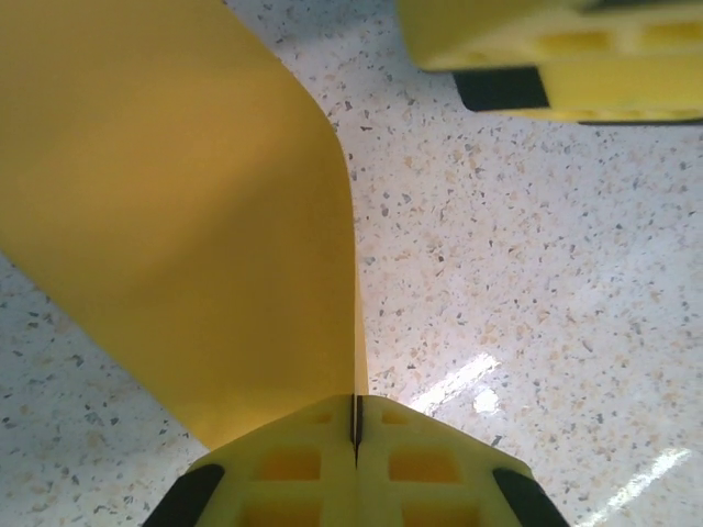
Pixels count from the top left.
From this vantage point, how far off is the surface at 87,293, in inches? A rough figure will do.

5 inches

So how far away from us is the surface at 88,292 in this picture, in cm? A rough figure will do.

13 centimetres

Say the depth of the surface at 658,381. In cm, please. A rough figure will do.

18 centimetres

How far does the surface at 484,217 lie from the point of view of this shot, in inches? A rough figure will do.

6 inches

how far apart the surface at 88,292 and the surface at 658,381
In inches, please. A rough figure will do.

9 inches

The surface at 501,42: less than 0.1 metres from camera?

yes

